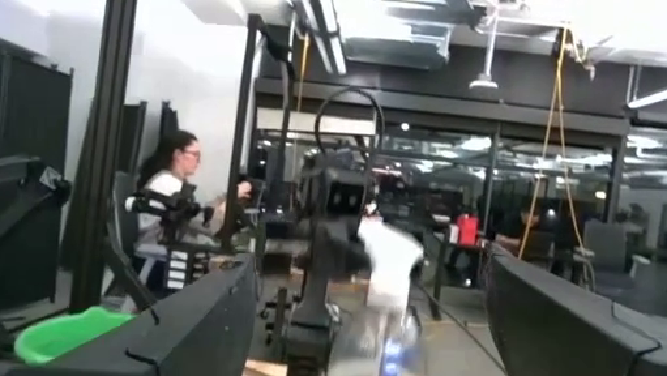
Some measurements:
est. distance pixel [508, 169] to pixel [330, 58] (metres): 2.36
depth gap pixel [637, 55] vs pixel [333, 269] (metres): 3.86
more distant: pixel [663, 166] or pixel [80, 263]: pixel [663, 166]
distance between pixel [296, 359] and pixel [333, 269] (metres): 0.30
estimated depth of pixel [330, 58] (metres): 3.76
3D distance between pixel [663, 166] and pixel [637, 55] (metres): 1.28
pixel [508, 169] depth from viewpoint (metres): 4.67
